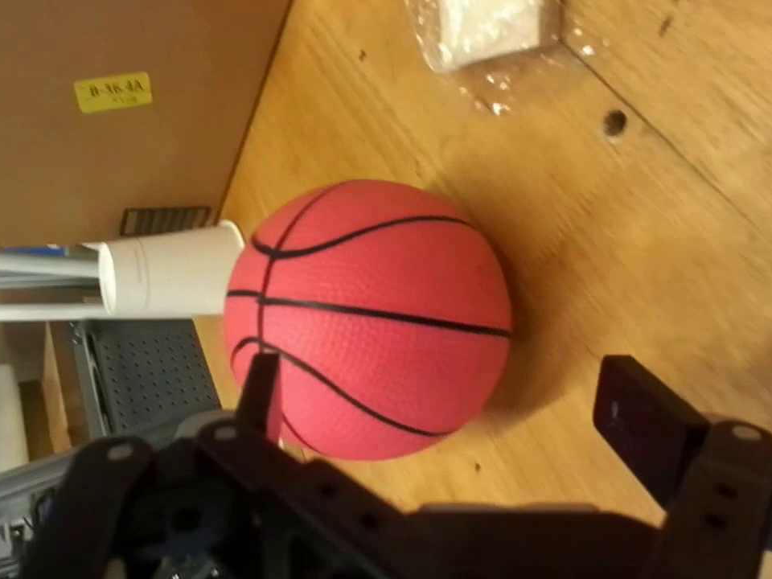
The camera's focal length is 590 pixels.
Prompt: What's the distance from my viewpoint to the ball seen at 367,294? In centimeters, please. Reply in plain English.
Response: The z-distance from the camera to the ball seen at 367,294 is 20.6 cm.

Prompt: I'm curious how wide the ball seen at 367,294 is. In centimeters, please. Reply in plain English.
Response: The ball seen at 367,294 is roughly 11.2 cm across.

